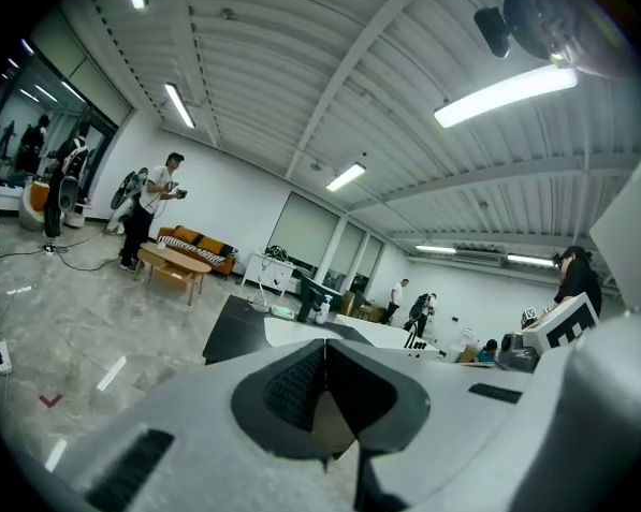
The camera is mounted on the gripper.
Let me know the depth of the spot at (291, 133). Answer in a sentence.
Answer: The spot at (291, 133) lies at roughly 7.8 feet from the camera.
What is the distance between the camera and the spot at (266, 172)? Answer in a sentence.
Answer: In this image, the depth of the spot at (266, 172) is roughly 12.5 feet.
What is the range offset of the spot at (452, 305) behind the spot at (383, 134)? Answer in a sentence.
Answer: The spot at (452, 305) is farther from the camera than the spot at (383, 134) by 6.8 feet.
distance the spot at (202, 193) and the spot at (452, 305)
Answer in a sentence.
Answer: Measured point to point, the spot at (202, 193) and the spot at (452, 305) are 23.8 feet apart.
